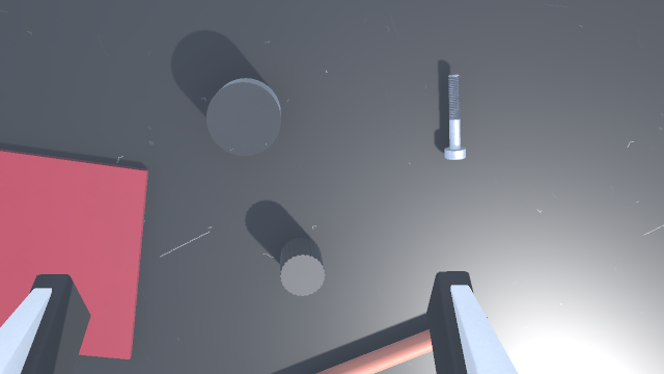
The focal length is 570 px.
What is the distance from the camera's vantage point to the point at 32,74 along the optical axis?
23.9cm

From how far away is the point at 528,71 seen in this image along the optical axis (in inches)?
10.15

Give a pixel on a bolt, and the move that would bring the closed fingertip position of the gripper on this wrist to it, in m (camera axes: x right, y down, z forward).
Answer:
(454, 122), offset (0.072, -0.053, 0.125)

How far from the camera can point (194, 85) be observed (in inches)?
9.69

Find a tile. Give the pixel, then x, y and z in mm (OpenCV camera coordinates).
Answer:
(74, 239), at (-116, 24, 255)

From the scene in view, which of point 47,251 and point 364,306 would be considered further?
point 364,306

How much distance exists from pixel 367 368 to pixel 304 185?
0.096m

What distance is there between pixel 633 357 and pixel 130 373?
0.857ft

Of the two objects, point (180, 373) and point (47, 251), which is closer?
point (47, 251)

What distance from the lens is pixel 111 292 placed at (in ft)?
0.863

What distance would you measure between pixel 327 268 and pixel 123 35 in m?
0.138

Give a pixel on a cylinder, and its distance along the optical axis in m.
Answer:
(244, 116), 0.230 m

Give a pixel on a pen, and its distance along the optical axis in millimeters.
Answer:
(385, 356), 279 millimeters

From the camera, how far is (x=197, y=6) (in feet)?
0.780

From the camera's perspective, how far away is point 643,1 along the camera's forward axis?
0.255 metres

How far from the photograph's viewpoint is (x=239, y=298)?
27.4 centimetres

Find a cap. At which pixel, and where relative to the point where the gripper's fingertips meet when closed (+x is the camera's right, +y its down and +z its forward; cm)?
(301,267), offset (0.3, 1.1, 12.0)

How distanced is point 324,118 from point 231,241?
72mm

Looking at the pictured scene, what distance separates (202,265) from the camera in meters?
0.268

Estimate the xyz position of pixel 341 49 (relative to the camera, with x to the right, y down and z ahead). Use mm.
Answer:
(4, -60, 248)

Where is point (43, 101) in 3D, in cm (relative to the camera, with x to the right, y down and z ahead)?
(-12.3, -3.6, 24.2)
